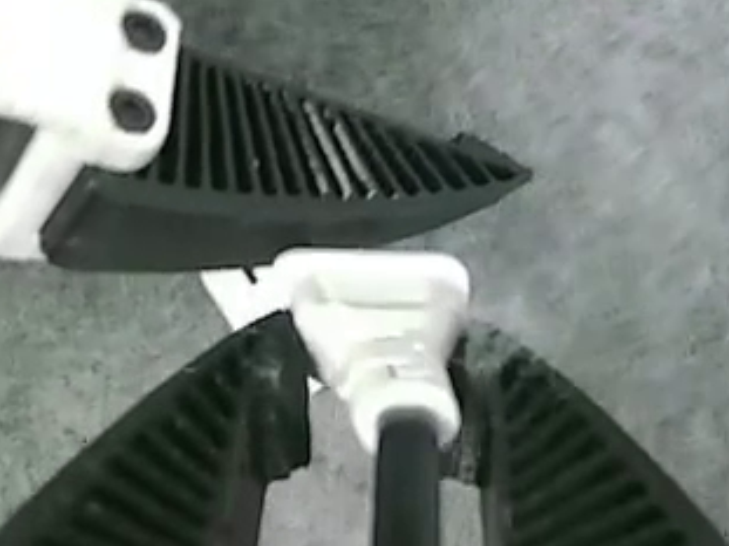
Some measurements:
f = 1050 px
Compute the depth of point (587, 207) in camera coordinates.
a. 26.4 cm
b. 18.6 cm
a
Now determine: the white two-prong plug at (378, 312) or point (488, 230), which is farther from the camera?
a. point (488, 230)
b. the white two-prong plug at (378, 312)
a
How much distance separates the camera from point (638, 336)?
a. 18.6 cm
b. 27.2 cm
b
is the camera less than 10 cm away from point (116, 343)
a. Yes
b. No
b
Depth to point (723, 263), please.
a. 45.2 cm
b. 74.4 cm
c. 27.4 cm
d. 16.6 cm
c
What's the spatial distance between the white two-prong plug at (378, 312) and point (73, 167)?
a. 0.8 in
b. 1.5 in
b
